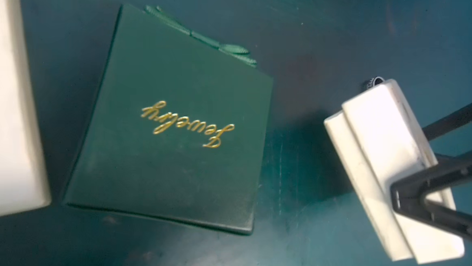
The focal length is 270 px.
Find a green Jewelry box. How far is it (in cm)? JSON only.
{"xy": [169, 158], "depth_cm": 12.0}
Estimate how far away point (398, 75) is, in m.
0.27
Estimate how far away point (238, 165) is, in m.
0.14
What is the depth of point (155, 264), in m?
0.14
